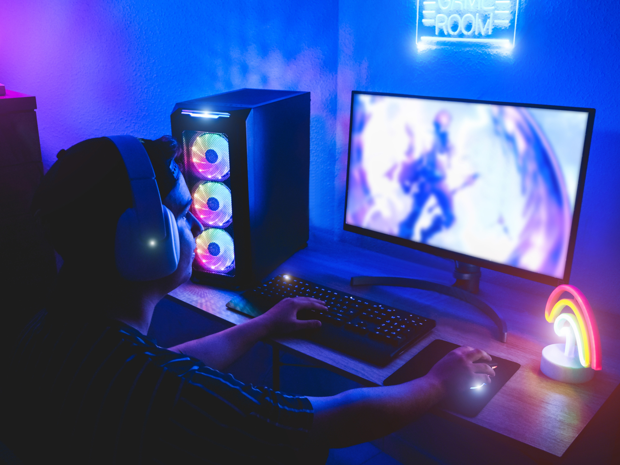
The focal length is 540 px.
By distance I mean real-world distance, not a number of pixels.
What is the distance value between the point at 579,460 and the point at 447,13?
1.15 meters

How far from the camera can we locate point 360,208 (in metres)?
1.44

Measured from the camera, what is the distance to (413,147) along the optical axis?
1.27m

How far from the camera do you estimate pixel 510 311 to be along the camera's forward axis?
1271mm

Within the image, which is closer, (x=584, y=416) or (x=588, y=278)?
(x=584, y=416)

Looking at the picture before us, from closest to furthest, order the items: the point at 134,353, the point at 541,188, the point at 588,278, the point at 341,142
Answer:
the point at 134,353 < the point at 541,188 < the point at 588,278 < the point at 341,142

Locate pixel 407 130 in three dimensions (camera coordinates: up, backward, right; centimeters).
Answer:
(24, -127, 23)

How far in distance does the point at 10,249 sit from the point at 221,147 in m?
0.77

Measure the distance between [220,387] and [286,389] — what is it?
132cm

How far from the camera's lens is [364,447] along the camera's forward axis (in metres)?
1.88

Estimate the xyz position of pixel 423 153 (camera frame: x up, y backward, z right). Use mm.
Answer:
(185, -1258, 264)

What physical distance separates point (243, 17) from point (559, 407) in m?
1.46

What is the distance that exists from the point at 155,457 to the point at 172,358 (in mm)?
140

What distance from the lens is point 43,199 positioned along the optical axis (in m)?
0.85

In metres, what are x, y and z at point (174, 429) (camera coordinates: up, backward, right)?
(-0.25, -0.69, -0.17)

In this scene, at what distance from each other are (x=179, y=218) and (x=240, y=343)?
11.7 inches

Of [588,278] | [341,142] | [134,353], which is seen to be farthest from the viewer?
[341,142]

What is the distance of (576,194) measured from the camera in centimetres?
106

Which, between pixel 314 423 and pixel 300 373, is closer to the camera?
pixel 314 423

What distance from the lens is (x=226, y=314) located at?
50.2 inches

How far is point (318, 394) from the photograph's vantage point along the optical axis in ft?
6.49

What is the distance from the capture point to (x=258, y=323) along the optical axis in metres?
1.17

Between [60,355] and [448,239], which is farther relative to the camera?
[448,239]
